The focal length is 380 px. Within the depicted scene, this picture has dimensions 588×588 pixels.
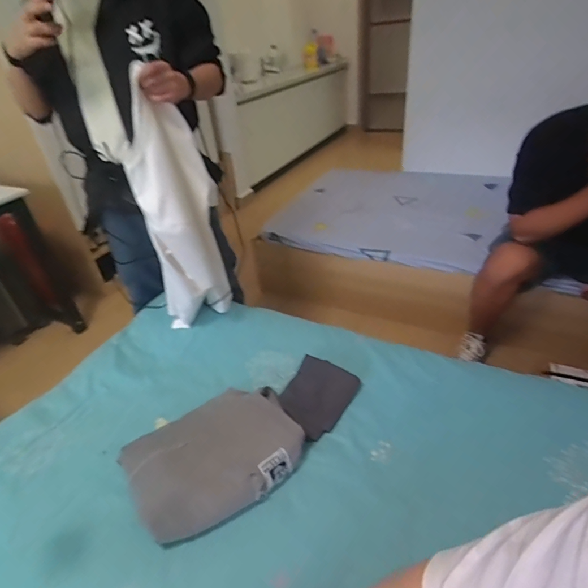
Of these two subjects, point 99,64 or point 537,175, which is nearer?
point 99,64

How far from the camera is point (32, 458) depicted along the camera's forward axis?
93.2cm

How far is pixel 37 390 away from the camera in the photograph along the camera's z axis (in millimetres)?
1952

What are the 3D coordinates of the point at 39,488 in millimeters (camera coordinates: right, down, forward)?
(-581, 445, 866)

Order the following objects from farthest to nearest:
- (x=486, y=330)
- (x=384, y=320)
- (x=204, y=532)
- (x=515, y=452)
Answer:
(x=384, y=320) > (x=486, y=330) > (x=515, y=452) > (x=204, y=532)

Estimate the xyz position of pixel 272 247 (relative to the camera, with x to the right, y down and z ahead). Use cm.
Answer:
(-12.6, -26.7, 219.7)

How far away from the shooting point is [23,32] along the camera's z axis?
895mm

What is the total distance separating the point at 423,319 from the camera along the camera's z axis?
1903 mm

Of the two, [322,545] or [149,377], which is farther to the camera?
[149,377]

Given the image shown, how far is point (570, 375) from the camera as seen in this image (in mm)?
1131

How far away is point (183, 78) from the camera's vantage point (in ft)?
3.166

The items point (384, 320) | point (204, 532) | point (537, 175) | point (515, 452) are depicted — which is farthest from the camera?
point (384, 320)

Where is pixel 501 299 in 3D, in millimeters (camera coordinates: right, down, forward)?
(853, 24, 1556)

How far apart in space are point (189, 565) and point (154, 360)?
2.108 ft

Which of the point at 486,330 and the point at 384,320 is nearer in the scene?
the point at 486,330

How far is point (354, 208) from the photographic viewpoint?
2.229m

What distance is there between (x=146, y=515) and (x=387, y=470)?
50.2 centimetres

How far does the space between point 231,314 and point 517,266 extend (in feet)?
3.392

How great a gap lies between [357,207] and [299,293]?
1.979ft

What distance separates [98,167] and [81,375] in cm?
64.8

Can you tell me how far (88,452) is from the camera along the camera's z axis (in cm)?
92.9

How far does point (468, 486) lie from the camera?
810 mm

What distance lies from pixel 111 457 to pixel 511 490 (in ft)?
2.966
